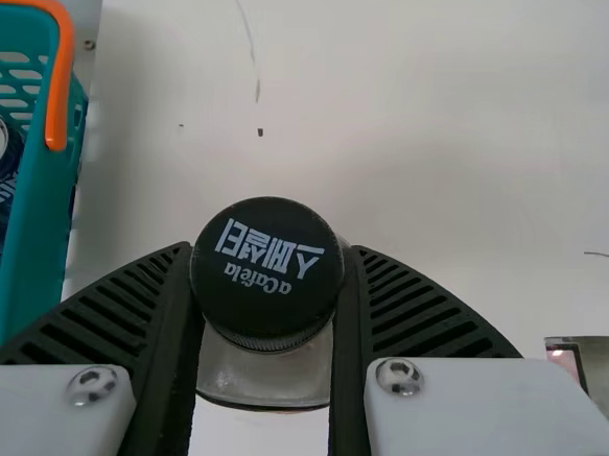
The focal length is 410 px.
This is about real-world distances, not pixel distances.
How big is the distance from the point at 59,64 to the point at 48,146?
5.1cm

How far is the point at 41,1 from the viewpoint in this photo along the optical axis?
26.3 cm

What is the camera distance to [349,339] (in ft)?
0.29

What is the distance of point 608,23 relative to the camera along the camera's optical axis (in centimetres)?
34.6

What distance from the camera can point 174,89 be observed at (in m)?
0.31

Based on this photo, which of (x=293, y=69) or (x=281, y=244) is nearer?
(x=281, y=244)

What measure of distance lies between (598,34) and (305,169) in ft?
0.92

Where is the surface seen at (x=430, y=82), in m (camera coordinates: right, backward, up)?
(0.100, -0.321, 0.115)

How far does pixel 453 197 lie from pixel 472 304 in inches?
3.00

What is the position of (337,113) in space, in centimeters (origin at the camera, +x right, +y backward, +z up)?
(2.5, -30.9, 8.8)

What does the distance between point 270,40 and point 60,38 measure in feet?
0.49

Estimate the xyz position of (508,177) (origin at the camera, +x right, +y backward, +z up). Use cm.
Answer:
(15.1, -30.2, 3.7)

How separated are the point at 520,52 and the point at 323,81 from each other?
168mm

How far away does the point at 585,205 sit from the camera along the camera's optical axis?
0.30 meters

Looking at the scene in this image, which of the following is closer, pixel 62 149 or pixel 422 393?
pixel 422 393

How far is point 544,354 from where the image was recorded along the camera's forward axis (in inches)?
10.59

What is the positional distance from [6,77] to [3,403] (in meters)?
0.37

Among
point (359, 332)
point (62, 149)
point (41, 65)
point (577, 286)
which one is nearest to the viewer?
point (359, 332)

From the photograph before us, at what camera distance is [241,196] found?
0.943ft

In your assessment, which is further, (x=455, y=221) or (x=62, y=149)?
(x=455, y=221)

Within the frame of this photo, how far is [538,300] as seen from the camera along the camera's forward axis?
27.8 cm

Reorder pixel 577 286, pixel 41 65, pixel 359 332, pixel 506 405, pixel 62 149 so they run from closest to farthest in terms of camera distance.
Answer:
pixel 506 405 < pixel 359 332 < pixel 62 149 < pixel 577 286 < pixel 41 65

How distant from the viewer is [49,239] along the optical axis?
237 mm
